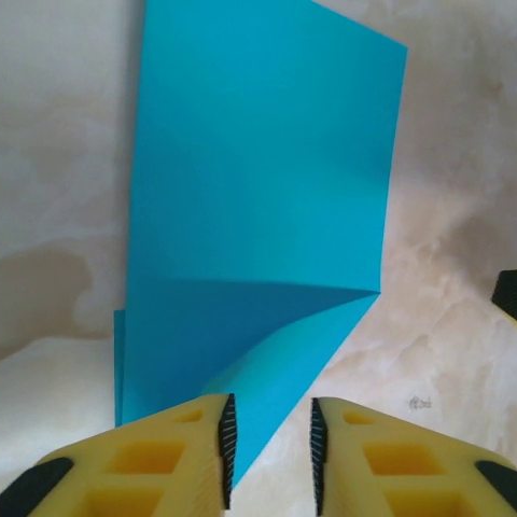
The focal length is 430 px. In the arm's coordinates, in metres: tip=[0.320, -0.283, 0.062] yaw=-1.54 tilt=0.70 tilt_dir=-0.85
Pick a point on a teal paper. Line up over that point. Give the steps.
Teal paper: at (269, 99)
Going straight down, the gripper lands at: (194, 366)
Error right in the picture ≈ 0.026 m
Error up in the picture ≈ 0.087 m
Picture right, in the arm's axes = (cos(yaw), sin(yaw)) = (cos(-1.54), sin(-1.54)) = (0.031, -1.000)
Picture up, in the arm's axes = (-sin(yaw), cos(yaw)) = (1.000, 0.031)
Move = error right * picture right + error up * picture up = 0.026 * (0.031, -1.000) + 0.087 * (1.000, 0.031) = (0.088, -0.023) m
Target = tip + move = (0.320, -0.283) + (0.088, -0.023) = (0.408, -0.306) m
Distance to move = sqrt(0.088^2 + (-0.023)^2) = 0.091 m
Lined up to begin with (within 0.02 m)? 0.091 >= 0.02, so no
